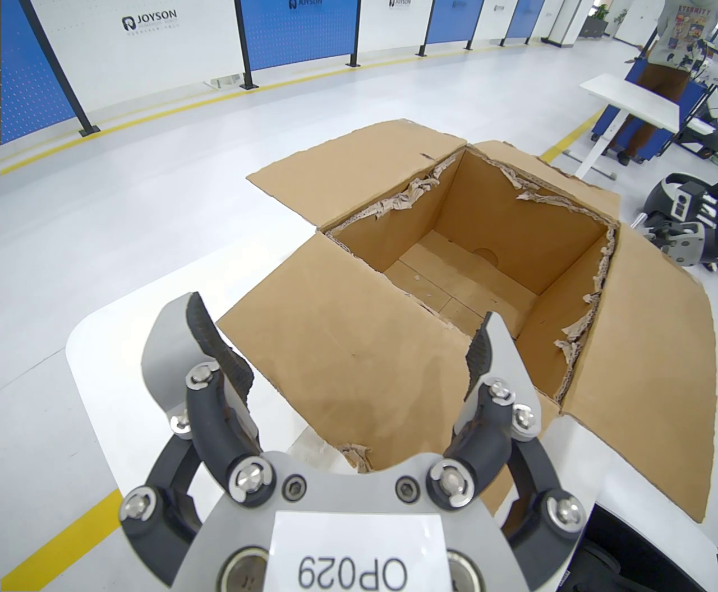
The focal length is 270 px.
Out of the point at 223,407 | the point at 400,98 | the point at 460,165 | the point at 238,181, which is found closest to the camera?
the point at 223,407

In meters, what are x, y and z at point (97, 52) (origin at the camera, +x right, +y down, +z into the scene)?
(-1.779, -1.779, 1.660)

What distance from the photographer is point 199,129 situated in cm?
198.1

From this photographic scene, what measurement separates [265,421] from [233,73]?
3.25 m

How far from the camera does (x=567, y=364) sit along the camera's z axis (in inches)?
7.91

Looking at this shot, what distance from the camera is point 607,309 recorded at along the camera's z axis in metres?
0.22

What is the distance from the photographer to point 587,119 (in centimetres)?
278.9

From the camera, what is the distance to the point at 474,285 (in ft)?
1.46

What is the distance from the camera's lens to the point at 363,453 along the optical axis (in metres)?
0.15

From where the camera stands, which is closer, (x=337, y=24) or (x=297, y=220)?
(x=297, y=220)

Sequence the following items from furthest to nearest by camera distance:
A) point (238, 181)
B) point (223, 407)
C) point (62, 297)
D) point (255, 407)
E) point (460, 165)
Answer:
1. point (238, 181)
2. point (62, 297)
3. point (460, 165)
4. point (255, 407)
5. point (223, 407)

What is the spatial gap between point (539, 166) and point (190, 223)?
1528mm

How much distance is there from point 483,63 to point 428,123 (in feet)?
8.32

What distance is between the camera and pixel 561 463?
29.6cm

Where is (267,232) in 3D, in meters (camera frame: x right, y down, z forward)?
(-0.140, -0.122, 0.463)

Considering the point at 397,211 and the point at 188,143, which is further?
the point at 188,143

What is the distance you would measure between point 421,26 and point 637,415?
4843mm

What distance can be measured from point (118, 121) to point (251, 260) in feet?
8.82

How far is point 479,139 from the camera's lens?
7.339 feet

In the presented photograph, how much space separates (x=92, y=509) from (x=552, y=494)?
48.97 inches

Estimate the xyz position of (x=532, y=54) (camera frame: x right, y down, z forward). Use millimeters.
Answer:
(3102, -4198, 4150)

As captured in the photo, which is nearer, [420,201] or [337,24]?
[420,201]

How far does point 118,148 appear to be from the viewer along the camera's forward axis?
5.801 feet
